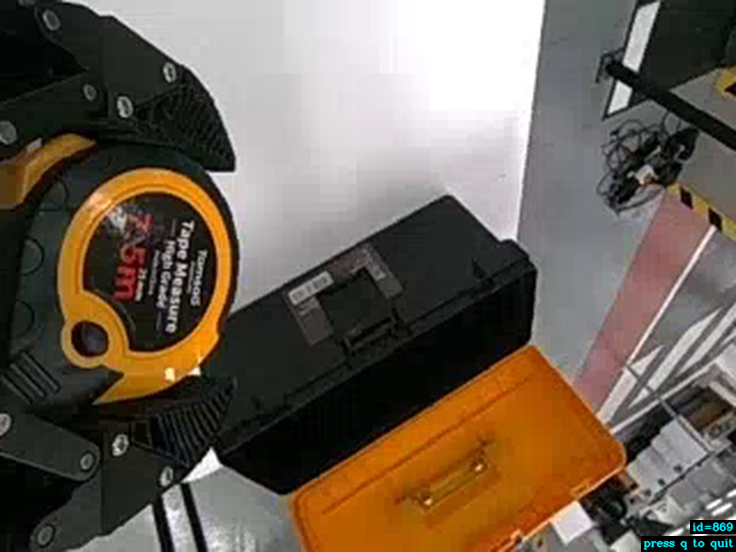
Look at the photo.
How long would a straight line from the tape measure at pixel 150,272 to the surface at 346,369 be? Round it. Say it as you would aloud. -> thirty-five centimetres
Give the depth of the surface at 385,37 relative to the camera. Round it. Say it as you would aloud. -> forty-one centimetres
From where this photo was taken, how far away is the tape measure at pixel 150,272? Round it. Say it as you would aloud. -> fifteen centimetres
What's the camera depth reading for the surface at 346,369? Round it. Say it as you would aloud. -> forty-eight centimetres
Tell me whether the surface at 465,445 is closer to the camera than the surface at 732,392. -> yes
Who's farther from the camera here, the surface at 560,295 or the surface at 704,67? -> the surface at 560,295
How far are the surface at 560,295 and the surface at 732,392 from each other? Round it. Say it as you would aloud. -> seven hundred seventy-seven centimetres
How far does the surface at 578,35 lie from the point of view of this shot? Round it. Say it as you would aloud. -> one hundred fifty-three centimetres
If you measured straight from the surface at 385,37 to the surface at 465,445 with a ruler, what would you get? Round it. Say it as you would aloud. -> forty-seven centimetres
